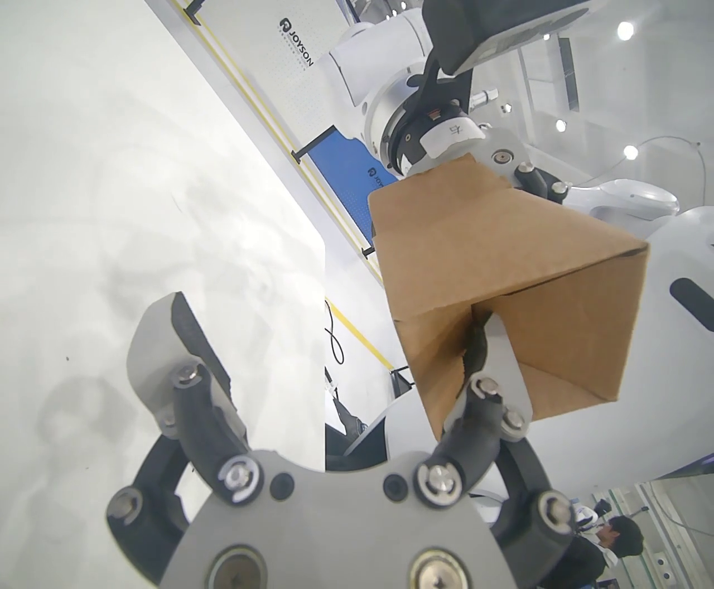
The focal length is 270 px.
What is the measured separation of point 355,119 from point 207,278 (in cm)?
21.6

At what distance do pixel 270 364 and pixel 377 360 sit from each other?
2.199 meters

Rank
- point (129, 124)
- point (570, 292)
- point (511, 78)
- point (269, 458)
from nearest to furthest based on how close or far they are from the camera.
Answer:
point (269, 458) → point (570, 292) → point (129, 124) → point (511, 78)

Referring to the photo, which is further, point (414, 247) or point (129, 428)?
point (129, 428)

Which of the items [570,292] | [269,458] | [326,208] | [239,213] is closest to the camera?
[269,458]

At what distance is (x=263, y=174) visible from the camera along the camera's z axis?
53.9 centimetres

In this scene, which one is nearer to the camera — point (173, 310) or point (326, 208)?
point (173, 310)

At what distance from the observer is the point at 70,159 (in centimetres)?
20.2

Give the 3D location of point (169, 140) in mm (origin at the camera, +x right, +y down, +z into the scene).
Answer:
(-216, -200, 324)

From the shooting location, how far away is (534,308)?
0.327ft

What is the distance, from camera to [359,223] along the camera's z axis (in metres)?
3.495

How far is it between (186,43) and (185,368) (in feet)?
9.317

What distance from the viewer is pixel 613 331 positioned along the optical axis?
0.090 m

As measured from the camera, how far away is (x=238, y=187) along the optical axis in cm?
42.7

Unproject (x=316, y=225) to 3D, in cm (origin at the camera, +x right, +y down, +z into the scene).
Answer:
(-23.6, -69.9, 253.3)

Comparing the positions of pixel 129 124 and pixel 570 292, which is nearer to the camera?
pixel 570 292

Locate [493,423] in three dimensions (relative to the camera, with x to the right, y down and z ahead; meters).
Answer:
(0.042, 0.034, 0.072)

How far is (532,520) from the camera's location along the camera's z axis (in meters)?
0.058

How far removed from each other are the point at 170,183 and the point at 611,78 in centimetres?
504.9

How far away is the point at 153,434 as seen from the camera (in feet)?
0.593

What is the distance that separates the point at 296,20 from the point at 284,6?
137 millimetres

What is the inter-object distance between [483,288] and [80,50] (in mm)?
444

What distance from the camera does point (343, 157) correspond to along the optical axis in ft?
9.690
